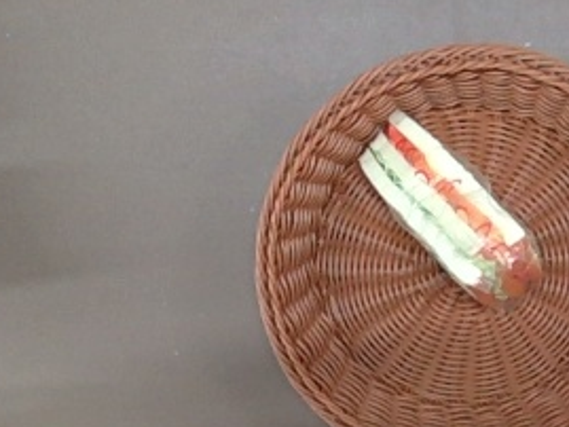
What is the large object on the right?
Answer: A brown wicker basket.
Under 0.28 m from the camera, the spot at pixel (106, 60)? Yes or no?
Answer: No.
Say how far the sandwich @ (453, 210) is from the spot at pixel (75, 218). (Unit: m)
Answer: 0.295
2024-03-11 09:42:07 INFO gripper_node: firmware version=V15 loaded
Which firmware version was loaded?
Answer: The firmware version loaded was V15.
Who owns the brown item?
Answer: Can't tell from the photo.
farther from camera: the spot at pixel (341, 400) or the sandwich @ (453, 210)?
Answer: spot at pixel (341, 400)
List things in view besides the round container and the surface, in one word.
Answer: Sandwich
